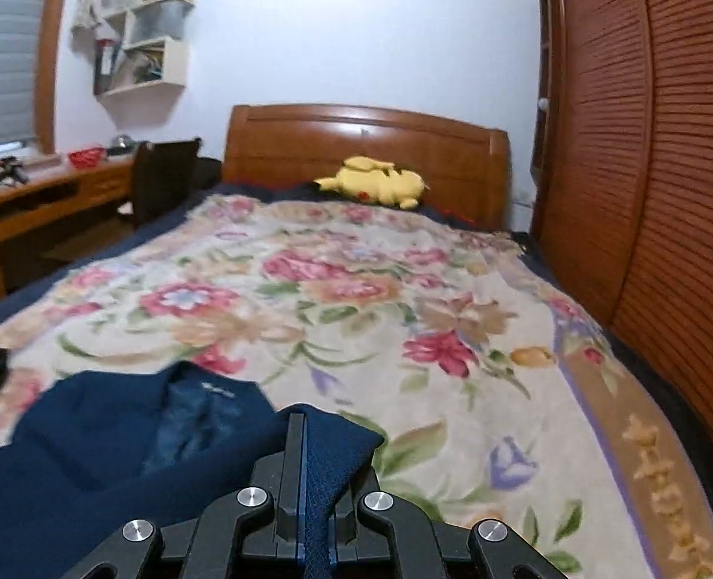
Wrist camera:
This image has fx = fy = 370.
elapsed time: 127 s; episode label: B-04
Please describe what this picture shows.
The picture shows a bedroom in which a gripper is positioned at a dark blue garment on a bed with a floral cover, with a yellow plush toy by the wooden headboard, a desk to the left and reddish-brown louvred doors to the right.
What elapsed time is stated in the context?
127 s
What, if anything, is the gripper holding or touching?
A dark blue garment
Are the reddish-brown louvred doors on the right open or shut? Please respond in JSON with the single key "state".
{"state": "shut"}
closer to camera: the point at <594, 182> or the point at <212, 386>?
point at <212, 386>
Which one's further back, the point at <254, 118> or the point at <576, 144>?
point at <254, 118>
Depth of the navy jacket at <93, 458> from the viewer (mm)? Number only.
283
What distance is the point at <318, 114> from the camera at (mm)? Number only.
1741
